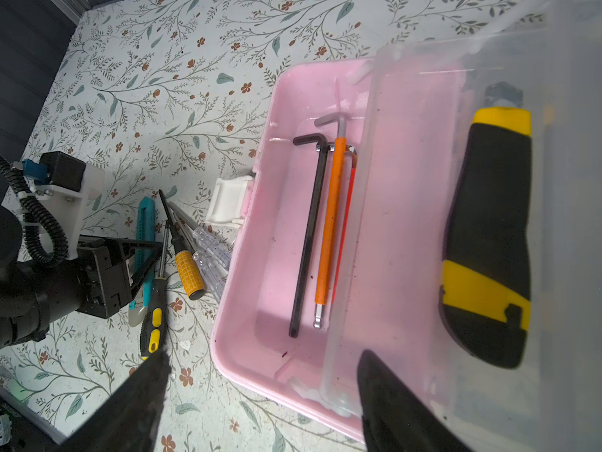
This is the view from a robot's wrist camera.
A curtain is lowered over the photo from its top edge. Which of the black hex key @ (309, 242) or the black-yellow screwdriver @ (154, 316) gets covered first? the black hex key
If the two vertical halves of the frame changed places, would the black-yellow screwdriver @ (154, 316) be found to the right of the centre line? yes
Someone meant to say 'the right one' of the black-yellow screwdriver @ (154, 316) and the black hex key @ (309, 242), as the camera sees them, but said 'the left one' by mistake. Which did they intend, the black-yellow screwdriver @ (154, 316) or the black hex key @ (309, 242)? the black hex key
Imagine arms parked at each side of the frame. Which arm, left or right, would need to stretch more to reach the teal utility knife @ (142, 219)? right
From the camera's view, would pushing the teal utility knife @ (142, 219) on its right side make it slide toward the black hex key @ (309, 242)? no
